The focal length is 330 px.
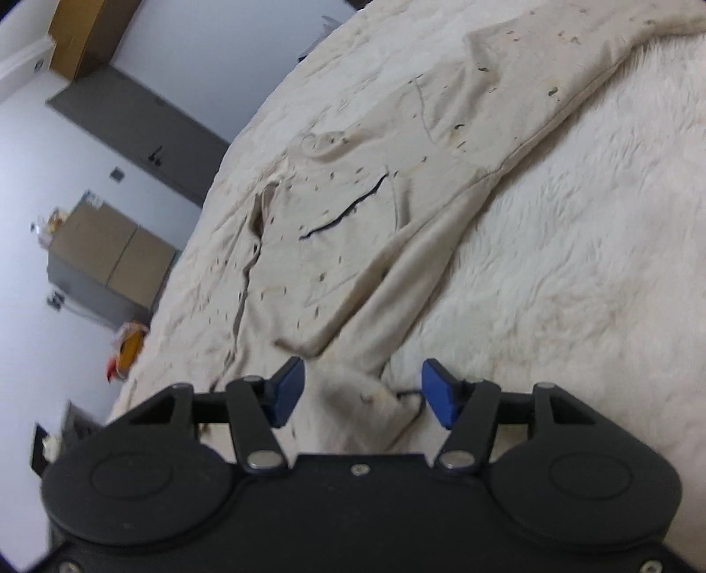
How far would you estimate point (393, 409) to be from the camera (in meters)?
0.146

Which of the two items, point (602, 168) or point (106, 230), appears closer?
point (602, 168)

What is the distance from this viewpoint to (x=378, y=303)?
195 mm

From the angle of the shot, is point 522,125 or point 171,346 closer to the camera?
point 522,125

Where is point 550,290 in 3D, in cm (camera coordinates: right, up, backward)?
(9.1, 0.1, -13.9)

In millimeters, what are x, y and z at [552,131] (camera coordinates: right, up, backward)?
(125, 106, -169)

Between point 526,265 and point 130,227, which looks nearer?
point 526,265

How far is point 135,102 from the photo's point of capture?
77.70 inches

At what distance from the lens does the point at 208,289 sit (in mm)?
527

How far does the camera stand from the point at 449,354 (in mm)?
167

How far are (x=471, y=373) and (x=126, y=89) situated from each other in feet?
11.039

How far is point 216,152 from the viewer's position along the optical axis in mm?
2435

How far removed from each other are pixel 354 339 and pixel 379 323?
0.71 inches

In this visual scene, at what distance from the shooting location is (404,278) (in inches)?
7.61

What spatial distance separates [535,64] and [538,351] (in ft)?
0.779

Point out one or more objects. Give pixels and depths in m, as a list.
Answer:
- blanket (573, 273): 0.133 m
- cloth (366, 404): 0.153 m
- cabinet (110, 260): 1.168 m

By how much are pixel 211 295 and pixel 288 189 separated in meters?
0.214

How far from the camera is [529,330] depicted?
0.457 ft
